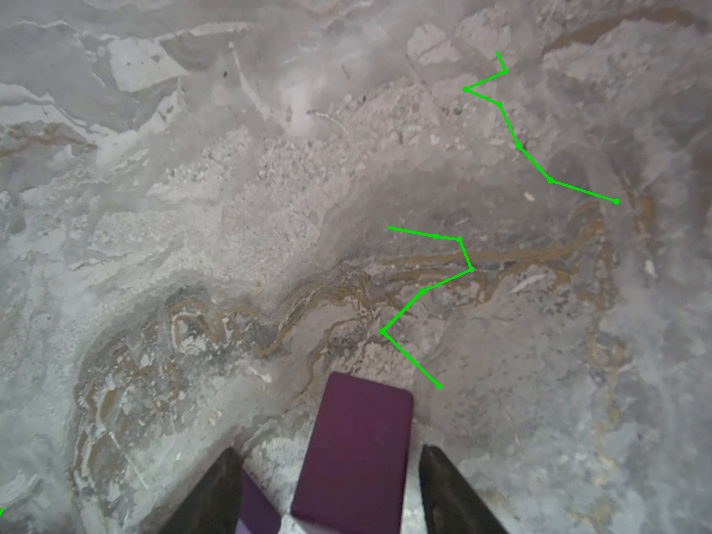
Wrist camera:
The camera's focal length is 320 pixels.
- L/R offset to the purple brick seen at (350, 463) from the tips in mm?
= right: 4
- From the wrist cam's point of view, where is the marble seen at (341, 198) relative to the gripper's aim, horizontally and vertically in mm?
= right: 1, up: 63
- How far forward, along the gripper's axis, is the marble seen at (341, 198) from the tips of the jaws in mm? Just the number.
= 49
